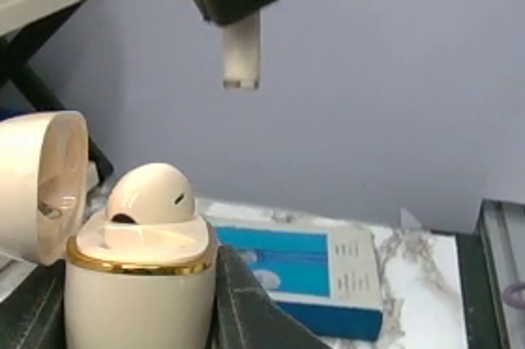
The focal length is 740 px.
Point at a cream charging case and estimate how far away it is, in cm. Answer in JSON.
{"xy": [137, 280], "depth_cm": 10.3}
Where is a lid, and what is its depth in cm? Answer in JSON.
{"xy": [29, 162], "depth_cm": 11.0}
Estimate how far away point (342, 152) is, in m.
0.768
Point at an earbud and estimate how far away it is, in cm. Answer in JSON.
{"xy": [154, 196], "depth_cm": 13.2}
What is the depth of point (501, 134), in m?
0.722
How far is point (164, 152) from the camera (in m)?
0.818
